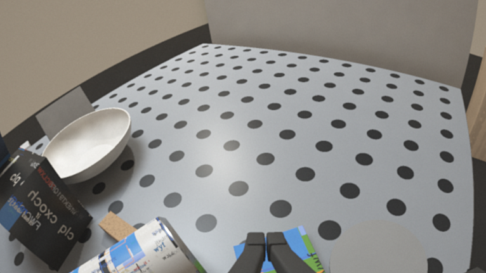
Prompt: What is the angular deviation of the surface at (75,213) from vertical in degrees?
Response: 0

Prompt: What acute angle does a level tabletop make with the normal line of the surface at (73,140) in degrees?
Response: 50

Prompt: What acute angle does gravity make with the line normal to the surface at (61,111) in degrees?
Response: 59

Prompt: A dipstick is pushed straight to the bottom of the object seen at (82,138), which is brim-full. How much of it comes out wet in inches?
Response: 1.6

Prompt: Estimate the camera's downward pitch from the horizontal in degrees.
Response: 37

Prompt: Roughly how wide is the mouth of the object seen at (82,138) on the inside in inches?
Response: 6.4

